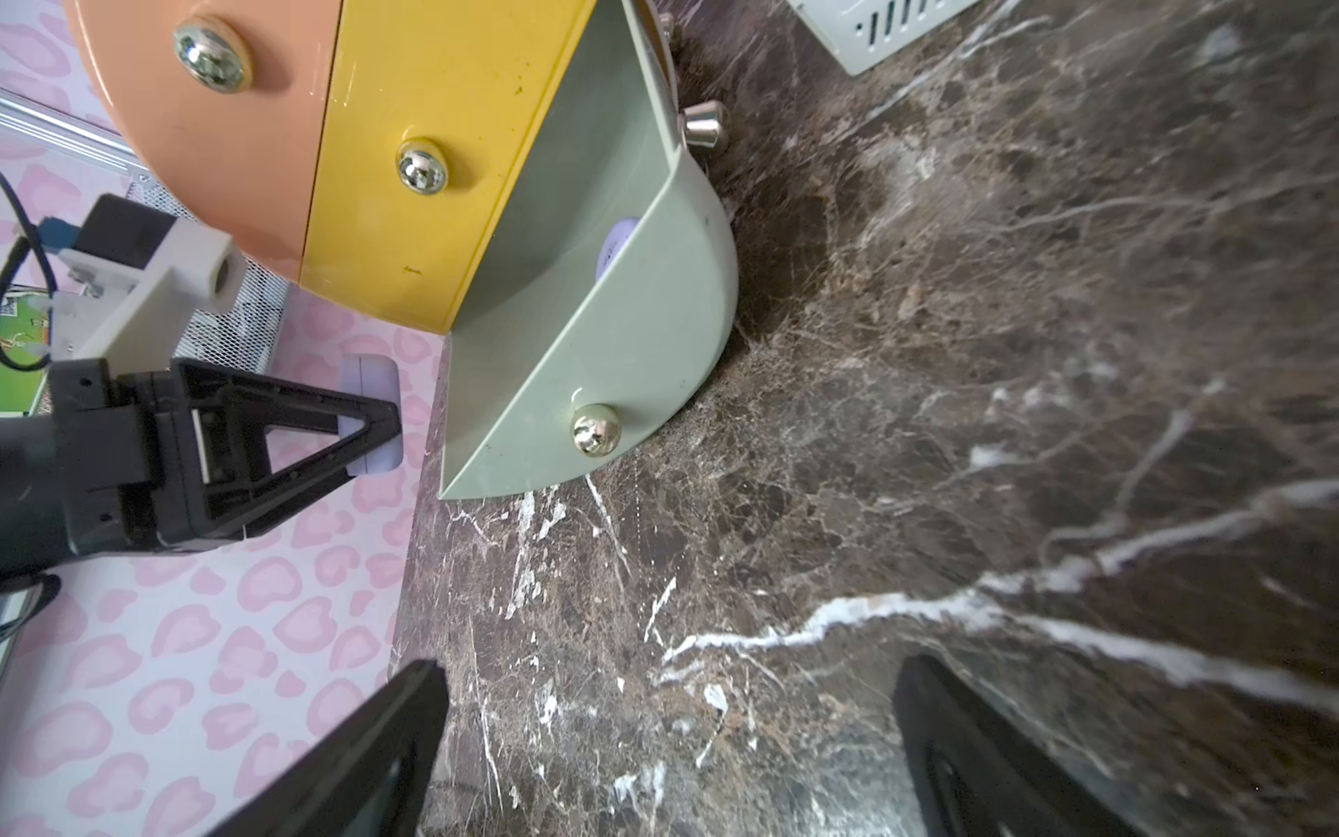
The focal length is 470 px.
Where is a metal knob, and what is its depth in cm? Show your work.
Pixel: (597, 428)
Edge pixels: (596, 404), (596, 457)
Apparent size = 457 - 404 = 53 px
Actual size ≈ 2.2 cm
Depth = focal length × actual size / apparent size = 470 × 2.2 / 53 = 19.5 cm
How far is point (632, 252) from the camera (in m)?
0.142
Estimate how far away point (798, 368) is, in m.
0.196
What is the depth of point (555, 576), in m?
0.332
